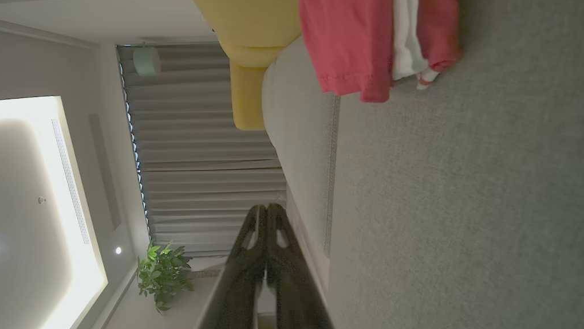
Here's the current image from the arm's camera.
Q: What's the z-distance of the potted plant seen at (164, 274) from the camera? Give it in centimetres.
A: ~312.7 cm
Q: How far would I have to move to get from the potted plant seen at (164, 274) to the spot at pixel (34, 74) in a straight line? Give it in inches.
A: ~94.1 in
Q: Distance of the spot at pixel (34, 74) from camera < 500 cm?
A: yep
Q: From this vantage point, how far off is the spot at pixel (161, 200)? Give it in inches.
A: ~150.3 in
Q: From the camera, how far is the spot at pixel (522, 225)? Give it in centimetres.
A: ~12.6 cm
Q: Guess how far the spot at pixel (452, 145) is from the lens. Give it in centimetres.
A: ~16.7 cm
